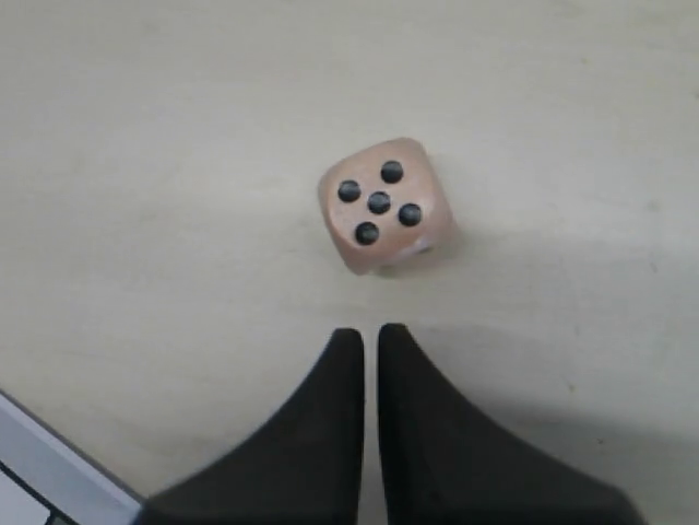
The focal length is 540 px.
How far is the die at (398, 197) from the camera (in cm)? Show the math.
Physical size: about 2.9 cm
Endpoints: (329, 229), (437, 180)
Apparent size = sqrt((437 - 329)^2 + (229 - 180)^2) = 119 px
Depth = focal length * physical size / apparent size = 540 * 2.9 / 119 = 13.2 cm
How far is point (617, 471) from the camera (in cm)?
14.5
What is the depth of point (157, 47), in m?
0.176
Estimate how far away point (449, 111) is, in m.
0.159
